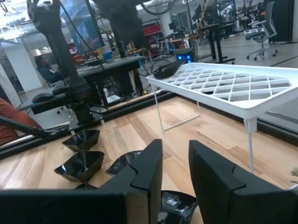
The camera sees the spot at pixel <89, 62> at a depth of 134.4 cm.
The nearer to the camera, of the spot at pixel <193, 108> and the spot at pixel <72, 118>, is the spot at pixel <193, 108>.
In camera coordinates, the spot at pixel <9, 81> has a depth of 372.5 cm.
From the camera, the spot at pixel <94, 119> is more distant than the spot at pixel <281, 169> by 37.8 cm.
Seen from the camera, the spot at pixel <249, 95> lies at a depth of 26.1 cm.
